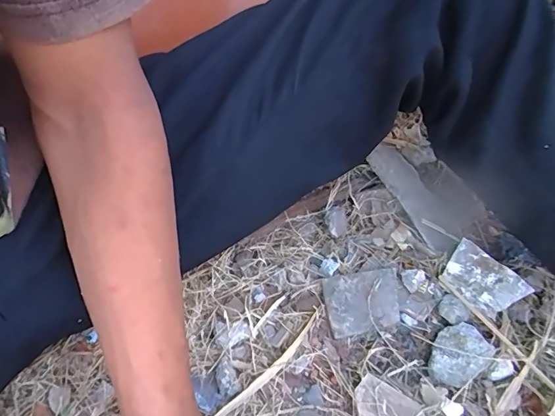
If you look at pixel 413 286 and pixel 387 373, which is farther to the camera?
pixel 413 286

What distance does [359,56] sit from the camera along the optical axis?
0.941ft

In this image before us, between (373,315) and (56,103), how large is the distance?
0.297 m

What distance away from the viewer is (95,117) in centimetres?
21.4

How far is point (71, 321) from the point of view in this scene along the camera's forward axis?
289mm

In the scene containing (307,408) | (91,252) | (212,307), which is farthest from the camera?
(212,307)

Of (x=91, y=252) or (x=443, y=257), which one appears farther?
(x=443, y=257)

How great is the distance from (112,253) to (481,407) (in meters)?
0.302

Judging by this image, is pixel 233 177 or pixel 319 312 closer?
pixel 233 177

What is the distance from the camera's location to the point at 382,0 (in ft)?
0.918

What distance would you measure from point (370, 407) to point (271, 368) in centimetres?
8.4

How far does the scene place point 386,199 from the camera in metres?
0.431

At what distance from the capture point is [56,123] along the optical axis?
0.717 feet

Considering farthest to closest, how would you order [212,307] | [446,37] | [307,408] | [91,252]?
[212,307], [307,408], [446,37], [91,252]

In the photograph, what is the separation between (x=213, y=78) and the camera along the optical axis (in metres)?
0.286

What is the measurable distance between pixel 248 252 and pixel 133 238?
17.7 centimetres

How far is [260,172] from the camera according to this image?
0.302m

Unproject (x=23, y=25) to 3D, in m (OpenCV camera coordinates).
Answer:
(-0.115, -0.082, 0.178)

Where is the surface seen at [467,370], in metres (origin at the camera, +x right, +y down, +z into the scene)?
(0.157, 0.134, 0.325)

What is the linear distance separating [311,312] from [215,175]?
0.527 ft

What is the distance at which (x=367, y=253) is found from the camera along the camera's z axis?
40.4 cm

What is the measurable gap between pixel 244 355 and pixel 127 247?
0.567 ft

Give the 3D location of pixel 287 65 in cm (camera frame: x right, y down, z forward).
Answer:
(0.7, -10.3, 28.4)
